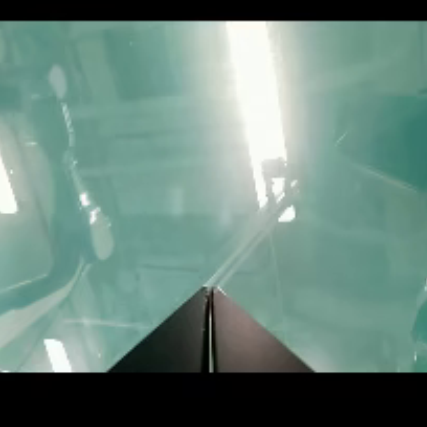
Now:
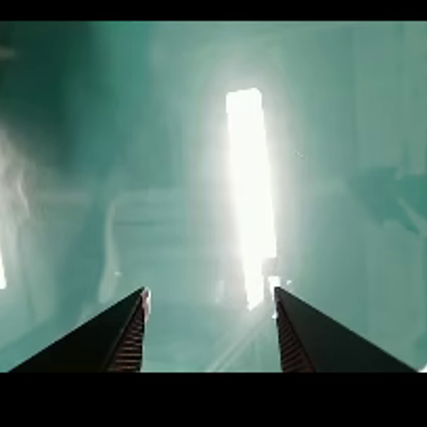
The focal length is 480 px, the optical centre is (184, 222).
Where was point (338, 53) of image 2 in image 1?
out of view
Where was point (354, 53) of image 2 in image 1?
out of view
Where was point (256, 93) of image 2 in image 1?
out of view
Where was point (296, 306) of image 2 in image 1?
on the gripper
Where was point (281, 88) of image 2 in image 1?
out of view
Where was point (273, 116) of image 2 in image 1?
out of view
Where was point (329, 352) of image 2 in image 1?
on the gripper
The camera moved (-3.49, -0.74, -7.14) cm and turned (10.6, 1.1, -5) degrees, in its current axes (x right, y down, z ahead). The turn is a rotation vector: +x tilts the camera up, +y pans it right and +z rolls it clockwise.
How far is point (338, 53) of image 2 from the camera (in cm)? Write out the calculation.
Same point in image 1: out of view, so can't triangulate
Depth ≈ 27.5 cm
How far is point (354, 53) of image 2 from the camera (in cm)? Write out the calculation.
Same point in image 1: out of view, so can't triangulate
Depth ≈ 27.2 cm
